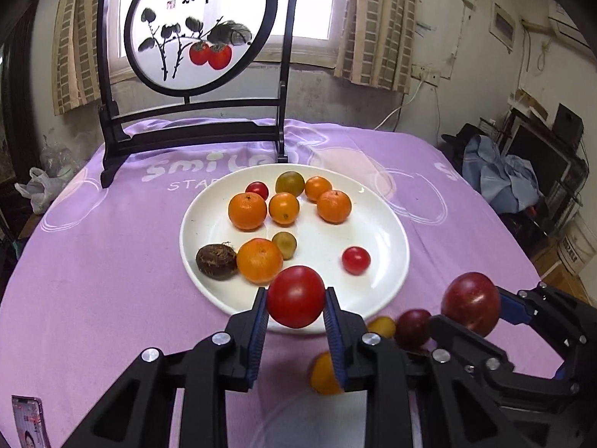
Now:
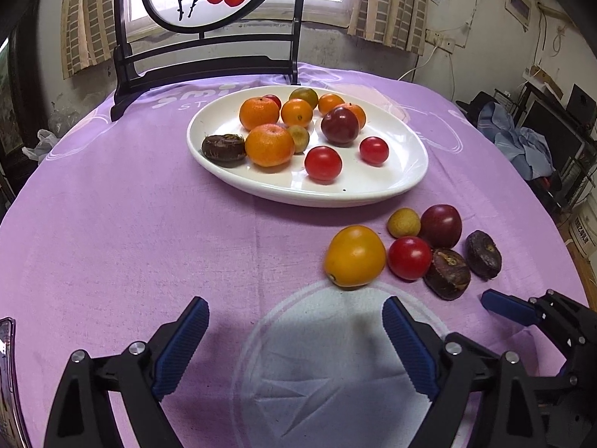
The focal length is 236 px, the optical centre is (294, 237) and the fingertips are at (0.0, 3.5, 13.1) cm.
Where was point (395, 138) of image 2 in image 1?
[378, 230]
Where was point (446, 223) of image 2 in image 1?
[419, 327]
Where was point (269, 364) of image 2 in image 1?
out of view
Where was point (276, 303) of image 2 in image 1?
[274, 407]
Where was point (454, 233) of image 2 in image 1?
[424, 335]
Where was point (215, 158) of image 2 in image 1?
[210, 275]
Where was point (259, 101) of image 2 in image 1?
[246, 200]
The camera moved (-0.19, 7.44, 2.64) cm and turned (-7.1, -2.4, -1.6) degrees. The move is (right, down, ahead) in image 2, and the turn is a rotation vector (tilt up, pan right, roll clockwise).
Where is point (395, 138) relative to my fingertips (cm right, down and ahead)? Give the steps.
Match in image 1: (378, 230)
Lens distortion: too large to triangulate
Depth ≈ 25.7 cm
Right of the camera ≈ 12.5 cm
Down from the camera ≈ -12.4 cm
Offset = (right, down, depth) − fingertips = (12.5, -12.4, 25.7) − (0.0, 3.5, 13.1) = (12.5, -15.9, 12.6) cm
Between the fingers? no
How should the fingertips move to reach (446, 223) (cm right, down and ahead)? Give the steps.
Match in image 1: (419, 327)
Lens distortion: too large to triangulate
Depth ≈ 15.6 cm
Right of the camera ≈ 11.8 cm
Down from the camera ≈ -1.1 cm
Offset = (right, down, depth) − fingertips = (11.8, -1.1, 15.6) − (0.0, 3.5, 13.1) = (11.8, -4.6, 2.5) cm
Between the fingers? no
